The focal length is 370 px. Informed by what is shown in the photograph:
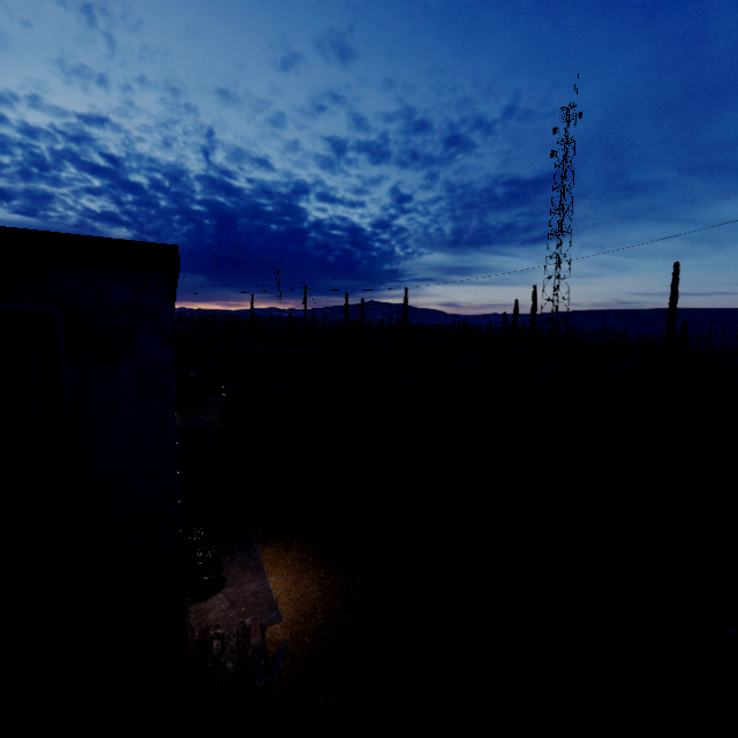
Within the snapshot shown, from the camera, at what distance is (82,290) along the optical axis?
3.33 metres

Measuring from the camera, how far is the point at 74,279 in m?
3.30

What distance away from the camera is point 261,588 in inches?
240

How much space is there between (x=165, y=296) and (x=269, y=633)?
474cm

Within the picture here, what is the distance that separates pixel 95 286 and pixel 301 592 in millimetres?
5347

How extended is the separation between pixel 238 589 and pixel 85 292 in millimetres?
5115

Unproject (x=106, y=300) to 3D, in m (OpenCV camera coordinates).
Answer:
(-2.43, -0.64, 3.42)

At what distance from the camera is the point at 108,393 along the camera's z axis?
3.51 meters

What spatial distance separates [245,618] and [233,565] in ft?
4.48

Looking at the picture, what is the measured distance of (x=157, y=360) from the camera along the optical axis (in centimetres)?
366

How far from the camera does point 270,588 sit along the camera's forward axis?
20.0 feet

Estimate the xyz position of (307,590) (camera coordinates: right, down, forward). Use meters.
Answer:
(-1.02, 3.65, 6.07)

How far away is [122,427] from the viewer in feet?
11.8

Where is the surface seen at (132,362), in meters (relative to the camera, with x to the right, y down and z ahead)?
(-2.29, -0.06, 3.57)

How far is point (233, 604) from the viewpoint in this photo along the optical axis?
5727mm

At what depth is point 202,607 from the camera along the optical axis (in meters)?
5.67
